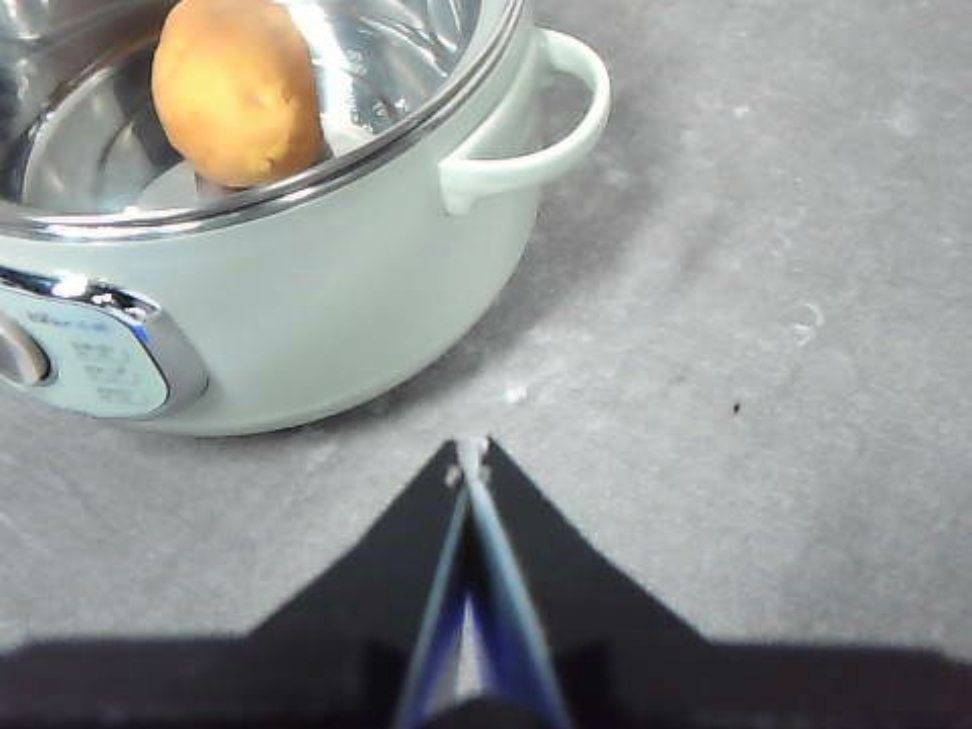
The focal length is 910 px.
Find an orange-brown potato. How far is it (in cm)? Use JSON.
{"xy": [235, 98], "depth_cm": 33.6}
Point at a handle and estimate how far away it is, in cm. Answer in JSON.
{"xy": [468, 179], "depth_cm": 27.9}
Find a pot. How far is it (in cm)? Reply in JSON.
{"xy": [104, 284], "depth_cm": 26.1}
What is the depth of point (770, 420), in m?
0.355
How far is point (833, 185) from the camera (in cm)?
42.3
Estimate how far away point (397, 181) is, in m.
0.271
